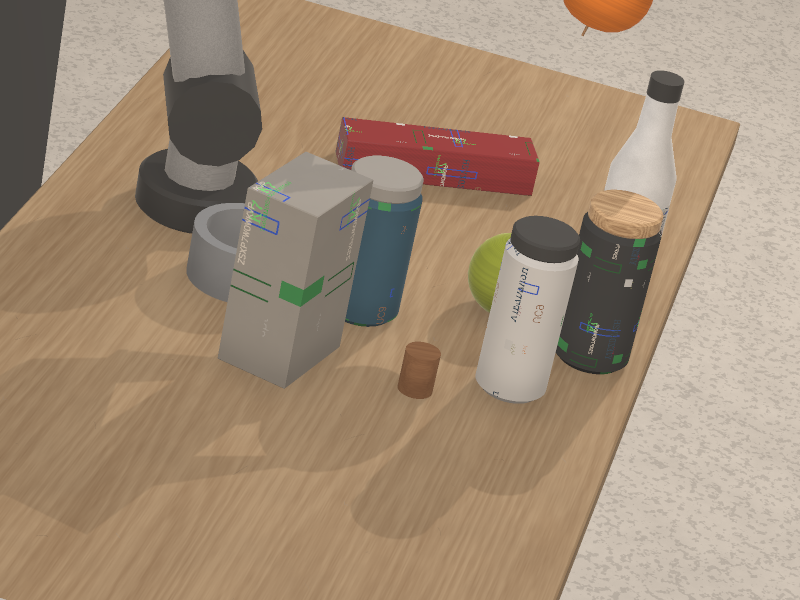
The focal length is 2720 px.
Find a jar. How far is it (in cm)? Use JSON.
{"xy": [385, 239], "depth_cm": 231.7}
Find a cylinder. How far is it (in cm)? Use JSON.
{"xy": [419, 370], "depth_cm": 226.3}
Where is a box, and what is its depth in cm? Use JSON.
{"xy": [294, 268], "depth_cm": 220.1}
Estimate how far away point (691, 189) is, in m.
2.724
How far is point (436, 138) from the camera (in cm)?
262.6
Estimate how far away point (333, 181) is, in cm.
223.0
